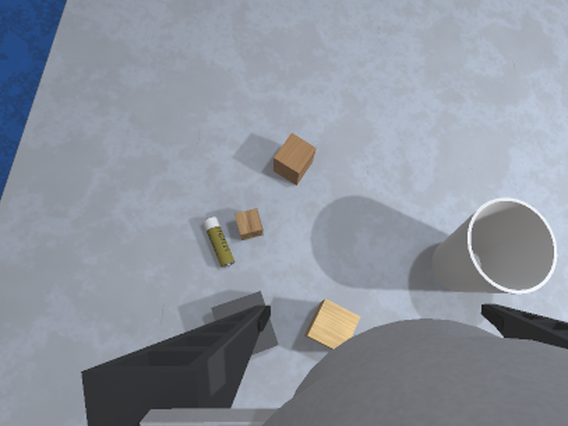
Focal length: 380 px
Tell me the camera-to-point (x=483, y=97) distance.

47.2 cm

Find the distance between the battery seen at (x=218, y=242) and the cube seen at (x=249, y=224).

3.5 cm

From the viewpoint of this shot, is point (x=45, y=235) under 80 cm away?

Yes

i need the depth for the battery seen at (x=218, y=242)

38.6 cm

